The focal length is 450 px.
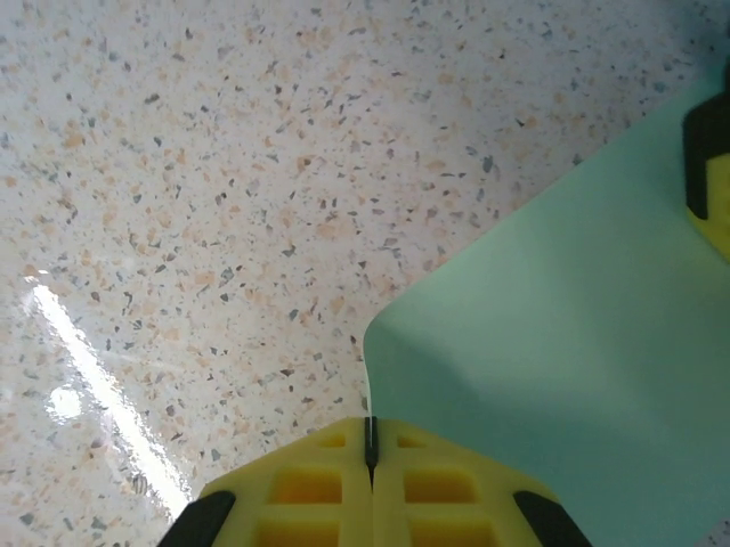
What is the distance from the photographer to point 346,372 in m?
0.119

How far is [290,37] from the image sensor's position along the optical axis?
0.129 m

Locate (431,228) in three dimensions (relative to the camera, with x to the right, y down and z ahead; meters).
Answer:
(0.018, -0.014, 0.124)

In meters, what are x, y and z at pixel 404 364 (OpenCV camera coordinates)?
(0.011, 0.024, 0.125)

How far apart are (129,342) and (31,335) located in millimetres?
26

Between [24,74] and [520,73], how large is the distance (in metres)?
0.142

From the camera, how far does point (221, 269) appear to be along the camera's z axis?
0.398 feet

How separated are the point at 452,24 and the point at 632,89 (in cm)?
5.7

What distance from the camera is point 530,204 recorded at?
126 mm

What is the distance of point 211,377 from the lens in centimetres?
11.8

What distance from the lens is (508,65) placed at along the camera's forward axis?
13.1 centimetres

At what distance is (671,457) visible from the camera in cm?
12.3

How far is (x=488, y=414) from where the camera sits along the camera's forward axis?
124 millimetres

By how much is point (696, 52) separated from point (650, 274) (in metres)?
0.069
